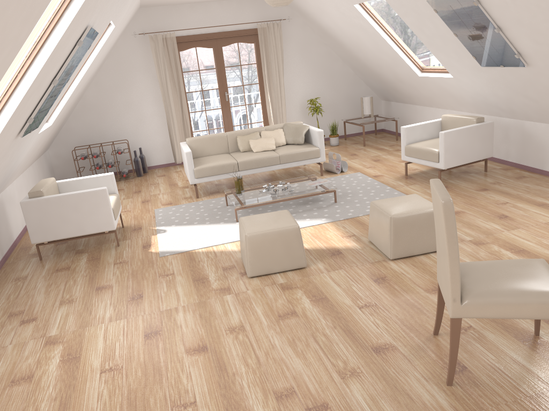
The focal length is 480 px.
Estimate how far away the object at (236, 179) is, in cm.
544.3
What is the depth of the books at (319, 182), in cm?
562.4
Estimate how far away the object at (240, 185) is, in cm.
558.8
